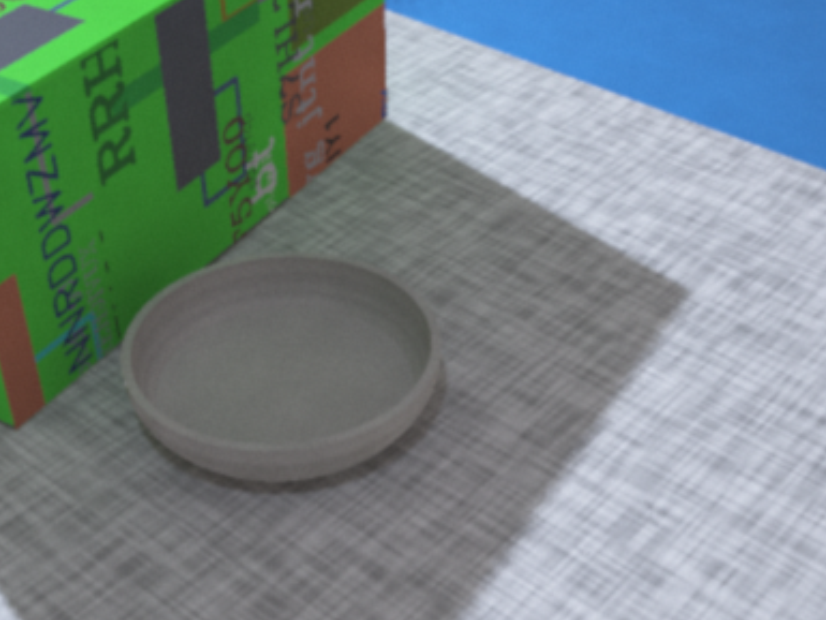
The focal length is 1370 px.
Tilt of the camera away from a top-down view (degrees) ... 53
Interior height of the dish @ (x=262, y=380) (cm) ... 1.1
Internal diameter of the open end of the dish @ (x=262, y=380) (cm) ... 6.1
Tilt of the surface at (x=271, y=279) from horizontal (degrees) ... 75
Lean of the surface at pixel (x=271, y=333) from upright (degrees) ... 90
